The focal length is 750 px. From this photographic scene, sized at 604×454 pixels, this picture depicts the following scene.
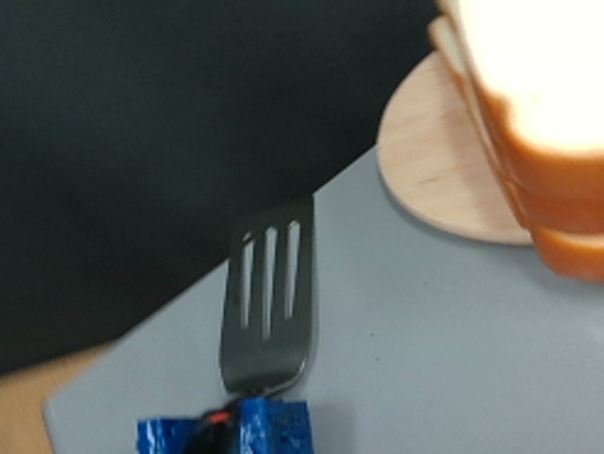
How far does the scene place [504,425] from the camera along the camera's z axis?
0.822 ft

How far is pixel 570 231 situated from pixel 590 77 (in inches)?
1.85

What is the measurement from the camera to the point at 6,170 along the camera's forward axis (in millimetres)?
503

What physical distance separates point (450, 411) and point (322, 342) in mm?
59

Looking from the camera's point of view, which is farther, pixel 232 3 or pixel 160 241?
pixel 160 241

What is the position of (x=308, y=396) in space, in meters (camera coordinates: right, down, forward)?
(0.002, 0.065, 0.286)

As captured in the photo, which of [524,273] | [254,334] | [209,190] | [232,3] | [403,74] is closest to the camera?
[524,273]

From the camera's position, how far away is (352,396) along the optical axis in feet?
0.92

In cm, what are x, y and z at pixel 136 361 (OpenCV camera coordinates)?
(-7.3, 6.0, 33.1)

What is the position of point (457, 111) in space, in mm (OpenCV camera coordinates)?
(63, -47, 306)

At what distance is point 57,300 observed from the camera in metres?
0.62

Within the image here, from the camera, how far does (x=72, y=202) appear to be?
534mm

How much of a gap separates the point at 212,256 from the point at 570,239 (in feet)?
1.31

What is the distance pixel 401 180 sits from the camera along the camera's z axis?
0.30 m

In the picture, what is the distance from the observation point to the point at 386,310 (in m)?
0.29

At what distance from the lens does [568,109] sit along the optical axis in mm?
208

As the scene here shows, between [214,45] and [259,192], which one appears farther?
[259,192]

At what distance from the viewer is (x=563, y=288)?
26.5cm

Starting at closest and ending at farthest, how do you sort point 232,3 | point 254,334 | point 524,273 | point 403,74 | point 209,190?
point 524,273
point 254,334
point 232,3
point 403,74
point 209,190

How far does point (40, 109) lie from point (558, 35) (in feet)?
1.12

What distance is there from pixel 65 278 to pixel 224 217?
143mm

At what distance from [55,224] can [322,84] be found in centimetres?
22.4

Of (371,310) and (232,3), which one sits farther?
(232,3)
